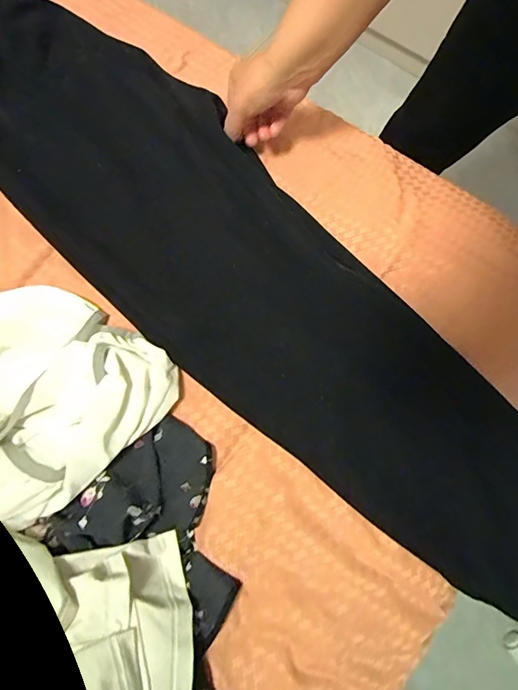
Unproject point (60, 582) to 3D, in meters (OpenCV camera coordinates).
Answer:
(-0.161, 0.188, 0.415)

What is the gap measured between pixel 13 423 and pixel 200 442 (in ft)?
0.580

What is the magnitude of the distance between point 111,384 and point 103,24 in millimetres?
506

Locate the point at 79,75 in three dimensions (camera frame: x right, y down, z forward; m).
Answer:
(-0.231, -0.354, 0.517)

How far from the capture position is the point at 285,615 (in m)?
0.445

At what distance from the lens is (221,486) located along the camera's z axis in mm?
466

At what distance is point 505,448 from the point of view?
1.457ft

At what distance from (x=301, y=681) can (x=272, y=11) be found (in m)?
1.571

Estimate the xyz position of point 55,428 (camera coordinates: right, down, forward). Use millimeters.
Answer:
(-192, 71, 453)

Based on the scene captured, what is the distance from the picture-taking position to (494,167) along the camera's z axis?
103.4 cm

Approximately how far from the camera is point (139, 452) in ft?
1.530

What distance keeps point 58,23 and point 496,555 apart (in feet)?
2.612

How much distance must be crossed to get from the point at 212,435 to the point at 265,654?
19.4 cm

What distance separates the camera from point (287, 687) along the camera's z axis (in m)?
0.439

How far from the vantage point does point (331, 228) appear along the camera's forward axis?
491 mm

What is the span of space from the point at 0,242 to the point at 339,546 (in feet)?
1.679

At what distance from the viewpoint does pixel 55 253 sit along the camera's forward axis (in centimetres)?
51.9

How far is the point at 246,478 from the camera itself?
0.464 meters

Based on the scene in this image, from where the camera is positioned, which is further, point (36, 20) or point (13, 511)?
point (36, 20)

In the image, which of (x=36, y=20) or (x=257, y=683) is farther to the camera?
(x=36, y=20)

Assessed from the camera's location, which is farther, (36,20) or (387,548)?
(36,20)
